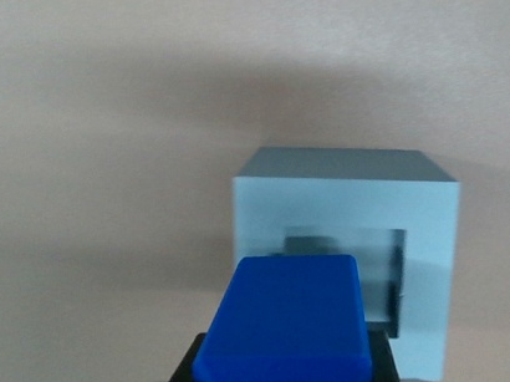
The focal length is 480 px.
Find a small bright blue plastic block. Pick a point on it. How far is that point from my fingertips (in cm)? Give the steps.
Where the fingertips would meet: pixel (295, 343), depth ~ 15.5 cm
Small bright blue plastic block: pixel (282, 367), depth ~ 12.1 cm
Forward = object depth - fingertip depth = 12.1 - 15.5 = -3.4 cm
Right of the fingertips ~ -0.1 cm
Down from the fingertips ~ -0.6 cm
Total distance = sqrt(forward**2 + right**2 + down**2) = sqrt((-3.4)**2 + (-0.1)**2 + (-0.6)**2) = 3.5 cm
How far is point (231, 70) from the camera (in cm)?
25.6
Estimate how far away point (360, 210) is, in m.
0.189
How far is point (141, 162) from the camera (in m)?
0.266
